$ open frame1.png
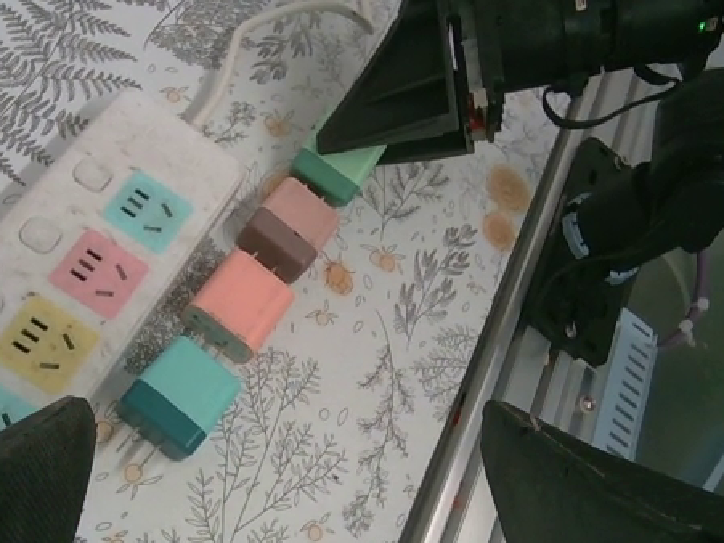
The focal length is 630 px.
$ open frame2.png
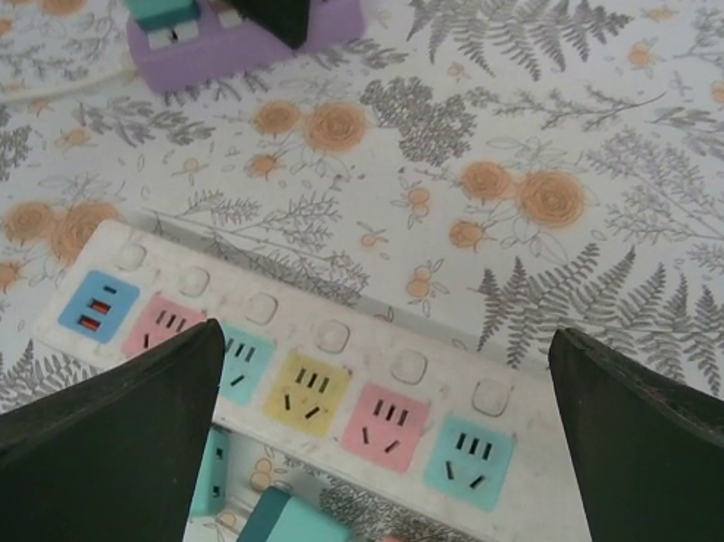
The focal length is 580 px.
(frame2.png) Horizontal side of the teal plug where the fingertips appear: right
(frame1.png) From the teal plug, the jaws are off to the right as seen in the photo.
